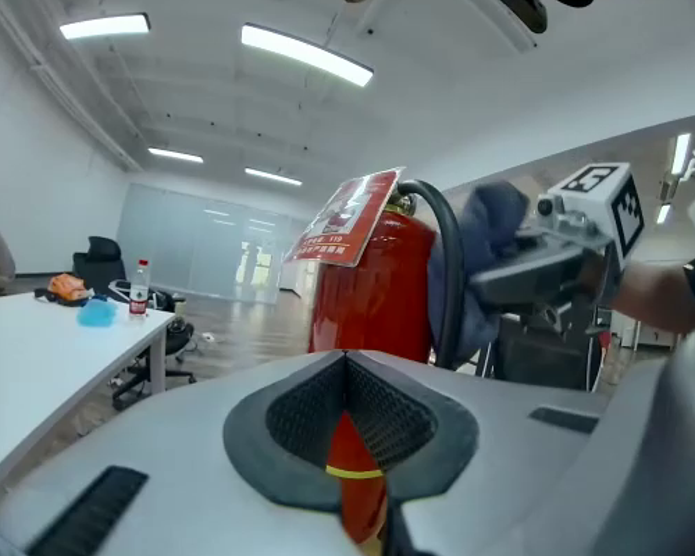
the surface at x=221, y=234 depth from viewpoint - 4.68 m.
the surface at x=189, y=360 depth from viewpoint - 1.75 m.
the surface at x=287, y=334 depth from viewpoint - 3.22 m.
the surface at x=349, y=250 depth from viewpoint - 0.18 m.
